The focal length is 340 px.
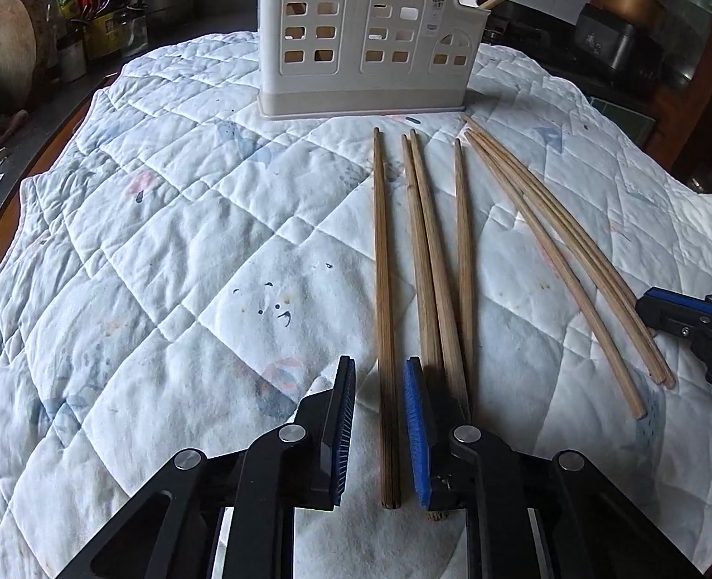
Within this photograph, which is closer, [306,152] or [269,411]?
[269,411]

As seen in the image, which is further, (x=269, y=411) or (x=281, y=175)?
(x=281, y=175)

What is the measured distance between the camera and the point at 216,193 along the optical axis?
0.624 ft

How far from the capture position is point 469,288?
0.515 ft

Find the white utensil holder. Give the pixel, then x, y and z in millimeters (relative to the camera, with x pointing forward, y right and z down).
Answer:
(366, 40), at (206, 4, -184)

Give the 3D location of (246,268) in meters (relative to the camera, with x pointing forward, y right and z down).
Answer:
(0.159, -0.052, -0.010)

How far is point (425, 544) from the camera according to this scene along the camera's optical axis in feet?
0.312

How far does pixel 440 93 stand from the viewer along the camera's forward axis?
26.6cm

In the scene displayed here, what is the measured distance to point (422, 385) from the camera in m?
0.100

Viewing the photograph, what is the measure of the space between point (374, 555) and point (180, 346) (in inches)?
4.42

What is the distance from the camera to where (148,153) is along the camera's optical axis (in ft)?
0.708

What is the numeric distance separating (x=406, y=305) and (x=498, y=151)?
6.58 inches

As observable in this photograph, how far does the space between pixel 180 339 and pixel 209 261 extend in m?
0.043

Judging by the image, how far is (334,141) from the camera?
22.9cm

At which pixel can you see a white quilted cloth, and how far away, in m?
(154, 266), 0.157 m

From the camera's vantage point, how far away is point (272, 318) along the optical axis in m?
0.145

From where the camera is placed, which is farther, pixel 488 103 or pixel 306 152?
pixel 488 103

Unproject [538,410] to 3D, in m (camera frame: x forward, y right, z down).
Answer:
(0.126, 0.078, 0.053)

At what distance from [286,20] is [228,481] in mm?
256
